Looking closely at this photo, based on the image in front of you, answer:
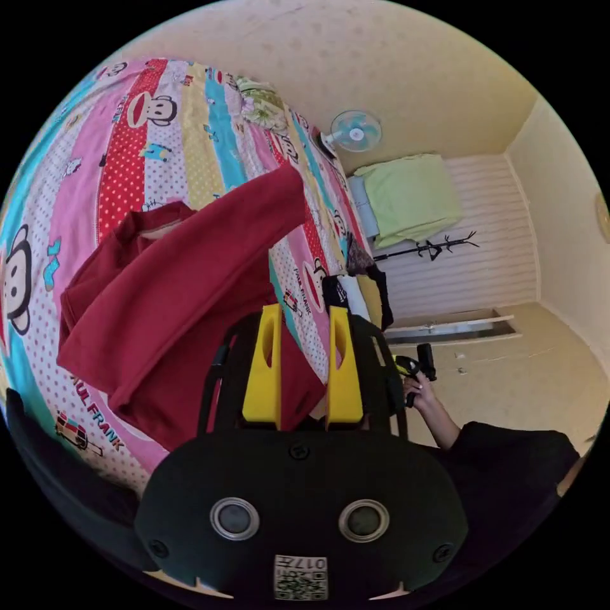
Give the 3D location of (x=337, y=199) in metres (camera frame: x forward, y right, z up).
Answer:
(0.972, 0.177, 0.680)

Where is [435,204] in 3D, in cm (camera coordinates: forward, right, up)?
(152.4, 145.2, 121.5)

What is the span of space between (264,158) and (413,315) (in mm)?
2629

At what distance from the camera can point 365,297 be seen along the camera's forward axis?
2.329 feet

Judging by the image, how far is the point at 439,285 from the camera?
80.95 inches

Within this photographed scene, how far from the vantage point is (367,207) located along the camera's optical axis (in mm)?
1873

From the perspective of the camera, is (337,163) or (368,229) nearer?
(337,163)

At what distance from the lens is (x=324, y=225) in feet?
2.581

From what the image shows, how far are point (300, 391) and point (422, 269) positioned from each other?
2380mm

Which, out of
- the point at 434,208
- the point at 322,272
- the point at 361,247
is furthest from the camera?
the point at 434,208

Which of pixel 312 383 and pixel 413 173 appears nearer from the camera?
pixel 312 383

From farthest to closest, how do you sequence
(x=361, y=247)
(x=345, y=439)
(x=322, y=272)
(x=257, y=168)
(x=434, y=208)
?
(x=434, y=208) > (x=361, y=247) > (x=322, y=272) > (x=257, y=168) > (x=345, y=439)

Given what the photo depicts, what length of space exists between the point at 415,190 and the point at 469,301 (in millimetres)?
1636

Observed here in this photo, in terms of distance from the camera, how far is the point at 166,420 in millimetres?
220

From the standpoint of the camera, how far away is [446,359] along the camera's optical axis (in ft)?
4.655

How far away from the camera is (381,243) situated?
2.107 meters

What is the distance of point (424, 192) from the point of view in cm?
152.1

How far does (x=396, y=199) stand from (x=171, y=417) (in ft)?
7.954

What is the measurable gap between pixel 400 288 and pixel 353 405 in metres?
2.668

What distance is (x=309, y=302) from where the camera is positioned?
0.628 m

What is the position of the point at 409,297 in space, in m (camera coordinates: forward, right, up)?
(2.344, 1.452, 0.183)

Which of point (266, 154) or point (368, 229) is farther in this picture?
point (368, 229)

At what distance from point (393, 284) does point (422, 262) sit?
534 millimetres
